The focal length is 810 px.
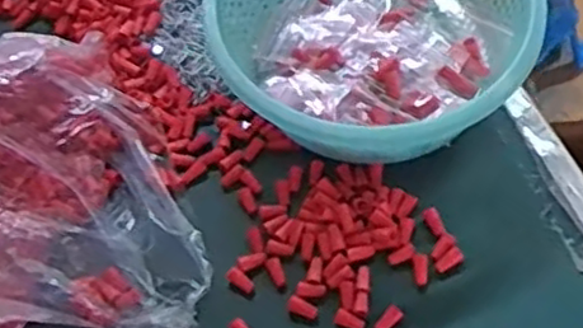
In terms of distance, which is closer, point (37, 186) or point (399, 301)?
point (399, 301)

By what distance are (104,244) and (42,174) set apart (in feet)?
0.300

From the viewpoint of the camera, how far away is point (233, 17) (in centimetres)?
71.4

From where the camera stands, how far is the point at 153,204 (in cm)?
69.7

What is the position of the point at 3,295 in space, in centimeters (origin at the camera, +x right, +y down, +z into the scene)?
(-22.4, 10.2, 64.4)

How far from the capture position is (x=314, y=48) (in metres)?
0.706

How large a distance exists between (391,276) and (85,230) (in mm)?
251

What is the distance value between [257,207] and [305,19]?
181 millimetres

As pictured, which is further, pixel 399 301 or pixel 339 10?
pixel 339 10

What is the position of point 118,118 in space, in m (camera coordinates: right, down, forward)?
(-0.154, -0.041, 0.727)

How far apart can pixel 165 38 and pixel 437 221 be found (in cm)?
32.3

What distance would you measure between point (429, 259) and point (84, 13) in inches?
16.72

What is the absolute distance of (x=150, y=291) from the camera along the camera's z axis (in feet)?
2.126

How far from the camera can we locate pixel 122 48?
77.6 cm

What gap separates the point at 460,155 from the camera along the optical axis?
0.692 meters

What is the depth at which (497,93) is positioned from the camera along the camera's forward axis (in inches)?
23.90

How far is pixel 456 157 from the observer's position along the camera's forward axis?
692mm

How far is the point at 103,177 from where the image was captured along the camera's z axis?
71.7 cm

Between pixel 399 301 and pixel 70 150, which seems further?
pixel 70 150

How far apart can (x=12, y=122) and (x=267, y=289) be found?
0.265 meters

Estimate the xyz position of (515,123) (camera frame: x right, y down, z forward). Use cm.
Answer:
(19.3, -3.5, 69.3)
